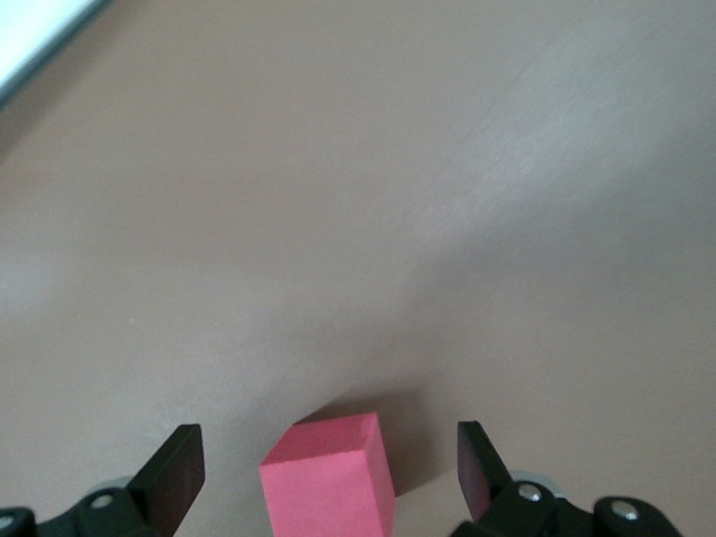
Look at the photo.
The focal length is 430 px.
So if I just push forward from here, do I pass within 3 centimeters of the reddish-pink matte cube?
No

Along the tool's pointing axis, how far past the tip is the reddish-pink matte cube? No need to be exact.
6 centimeters

